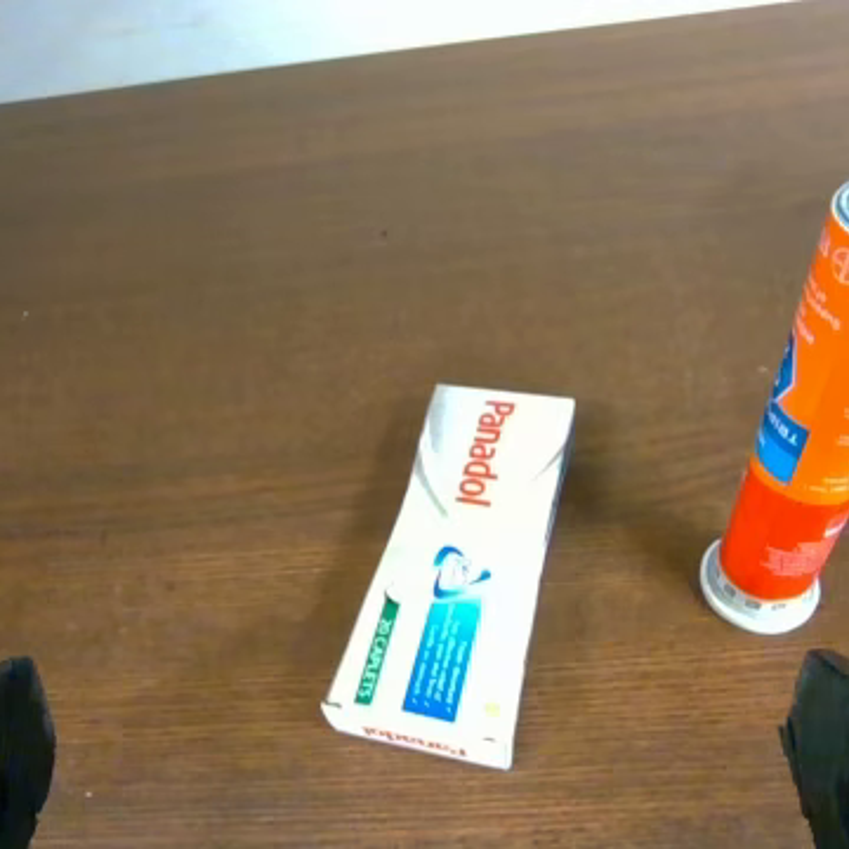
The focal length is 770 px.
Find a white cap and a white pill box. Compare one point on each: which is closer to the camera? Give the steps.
White cap: pixel (767, 616), depth ~ 22.7 cm
White pill box: pixel (428, 685), depth ~ 20.3 cm
Compare the depths: 20.3 < 22.7
Closer to the camera: white pill box
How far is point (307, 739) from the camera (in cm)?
22.5
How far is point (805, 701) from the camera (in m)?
0.092
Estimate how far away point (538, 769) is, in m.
0.211
